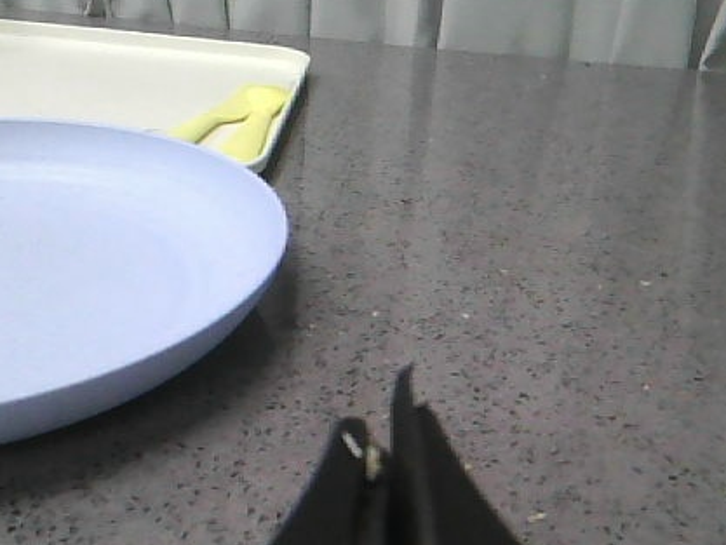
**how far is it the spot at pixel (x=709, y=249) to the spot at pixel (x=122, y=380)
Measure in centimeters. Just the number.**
28.4

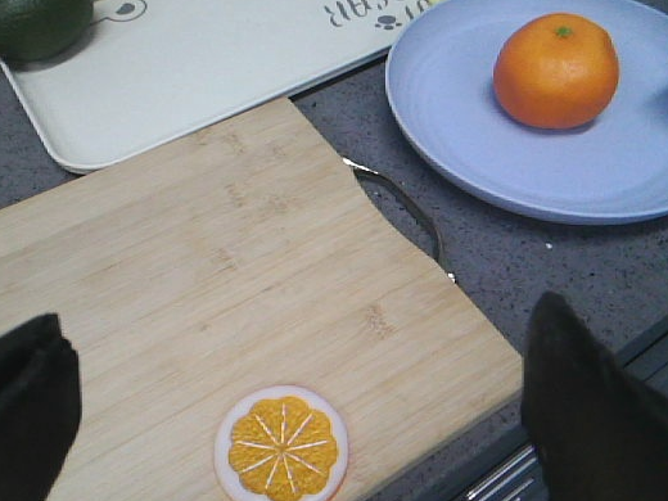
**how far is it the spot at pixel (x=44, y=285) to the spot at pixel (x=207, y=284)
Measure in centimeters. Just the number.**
8.5

